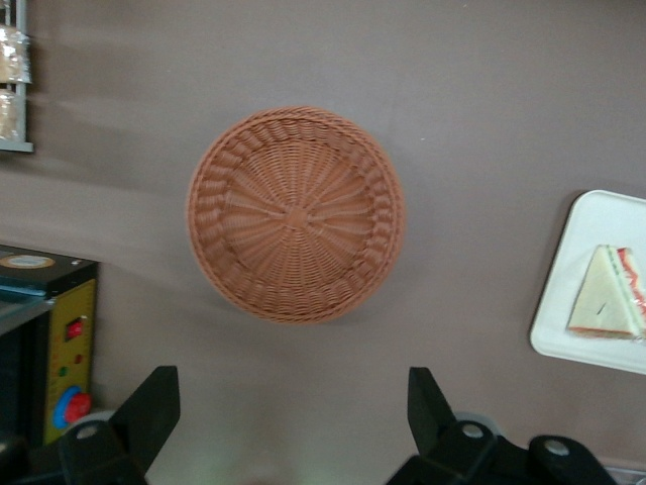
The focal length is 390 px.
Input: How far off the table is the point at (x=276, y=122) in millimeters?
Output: About 47 millimeters
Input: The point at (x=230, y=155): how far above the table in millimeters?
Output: About 35 millimeters
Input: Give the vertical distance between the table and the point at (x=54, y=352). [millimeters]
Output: About 101 millimeters
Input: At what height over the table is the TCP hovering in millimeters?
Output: About 427 millimeters
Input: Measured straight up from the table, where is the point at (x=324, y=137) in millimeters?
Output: About 27 millimeters
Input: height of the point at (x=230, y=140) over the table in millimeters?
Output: About 51 millimeters
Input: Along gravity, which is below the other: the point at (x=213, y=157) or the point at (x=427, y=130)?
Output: The point at (x=427, y=130)
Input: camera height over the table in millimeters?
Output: About 577 millimeters
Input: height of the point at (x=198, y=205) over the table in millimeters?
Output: About 48 millimeters
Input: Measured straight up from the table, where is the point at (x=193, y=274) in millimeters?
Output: About 0 millimeters
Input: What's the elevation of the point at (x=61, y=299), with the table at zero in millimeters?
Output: About 90 millimeters
